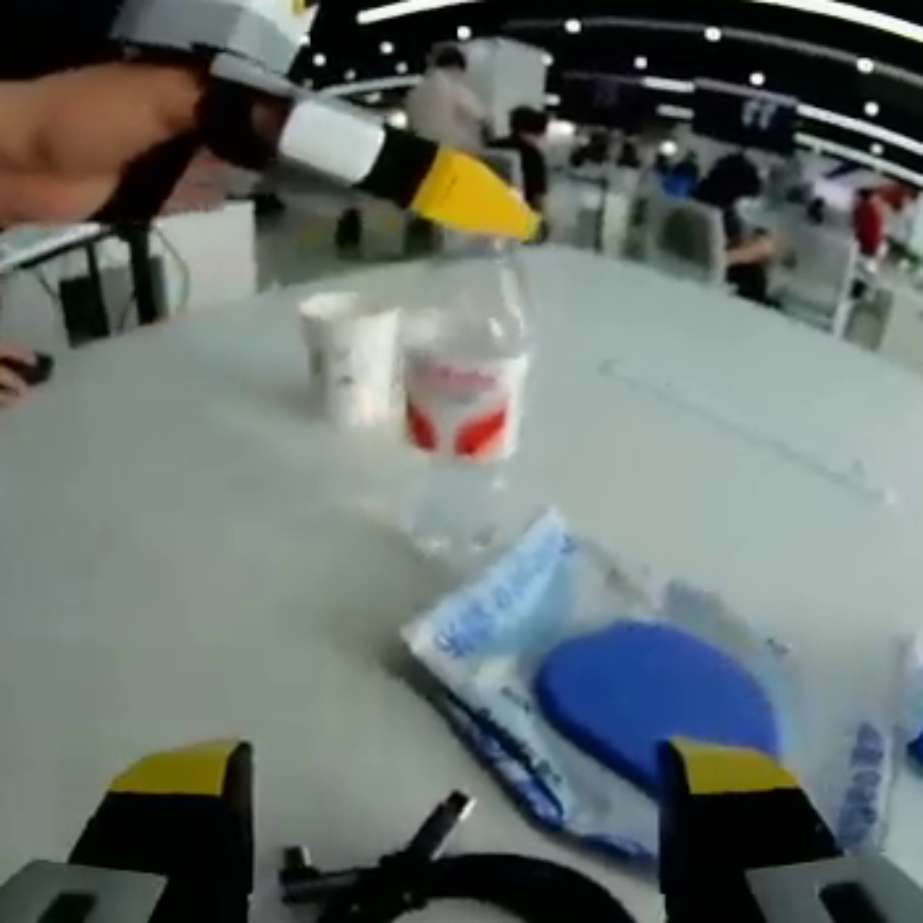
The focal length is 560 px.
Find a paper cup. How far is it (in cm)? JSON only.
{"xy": [351, 356], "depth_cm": 36.4}
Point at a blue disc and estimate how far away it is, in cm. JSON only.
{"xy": [632, 685], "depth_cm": 20.8}
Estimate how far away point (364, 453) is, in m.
0.36
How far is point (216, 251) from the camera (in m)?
1.75
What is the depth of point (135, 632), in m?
0.23
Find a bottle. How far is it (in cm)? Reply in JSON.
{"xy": [464, 330], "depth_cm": 20.9}
